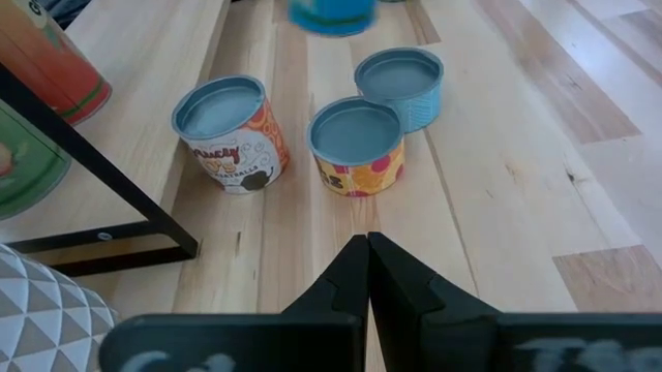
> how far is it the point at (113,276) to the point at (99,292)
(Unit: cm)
1.2 centimeters
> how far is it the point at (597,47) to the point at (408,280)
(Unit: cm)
32.0 centimeters
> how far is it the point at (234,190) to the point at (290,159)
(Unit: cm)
4.8 centimeters
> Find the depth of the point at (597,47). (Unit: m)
0.276 meters
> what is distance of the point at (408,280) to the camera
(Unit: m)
0.072 meters
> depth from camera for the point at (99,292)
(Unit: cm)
21.7 centimeters
